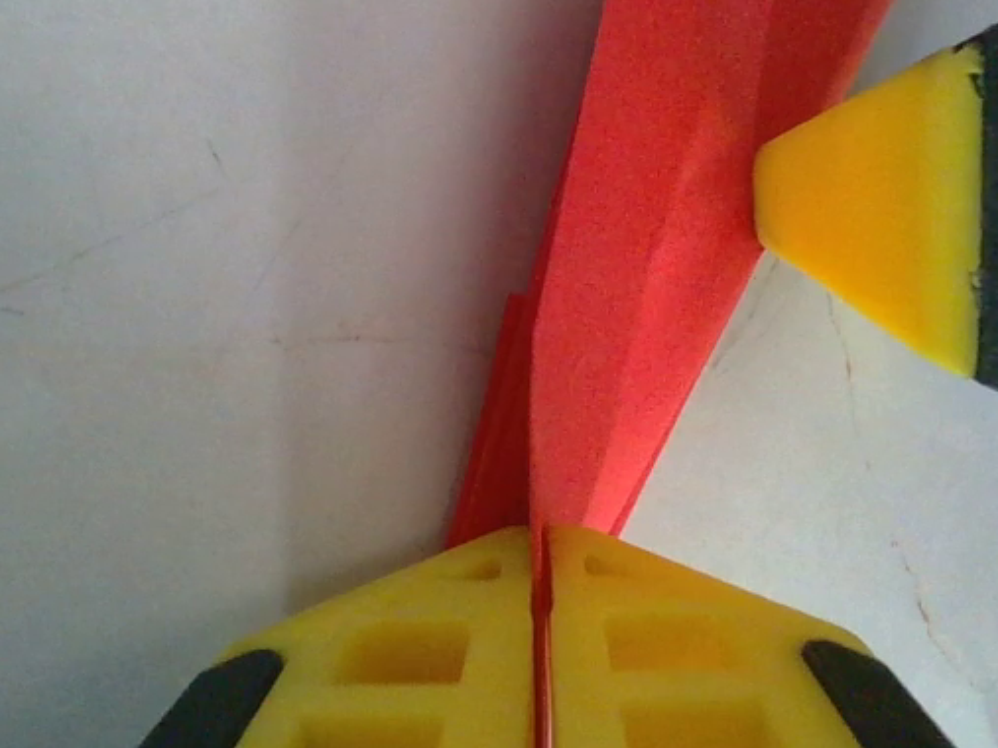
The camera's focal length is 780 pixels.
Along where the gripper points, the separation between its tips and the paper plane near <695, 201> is 34 mm.
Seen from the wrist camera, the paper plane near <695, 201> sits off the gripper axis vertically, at 34 mm up.
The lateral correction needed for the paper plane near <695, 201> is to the right.
